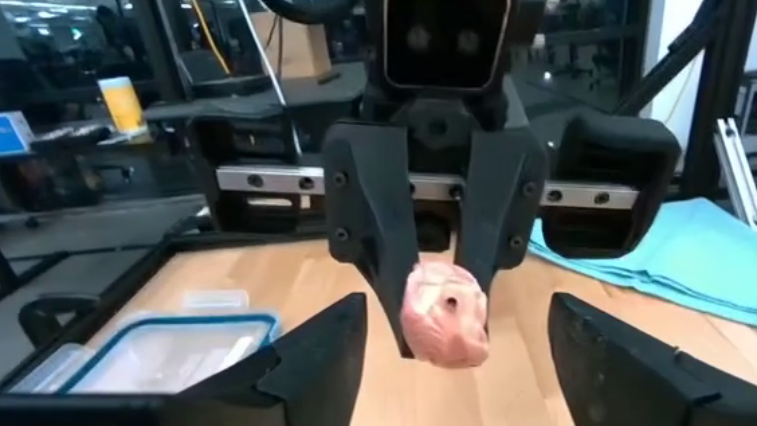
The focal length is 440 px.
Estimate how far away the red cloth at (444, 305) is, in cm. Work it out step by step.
Real span: about 2.7 cm
Endpoints: (444, 261), (444, 367)
Span in the image = 367 - 261 = 106 px
Depth = focal length * real span / span in the image = 440 * 2.7 / 106 = 11.2 cm
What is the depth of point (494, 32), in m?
0.158
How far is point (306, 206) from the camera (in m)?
0.191
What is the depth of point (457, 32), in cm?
15.8
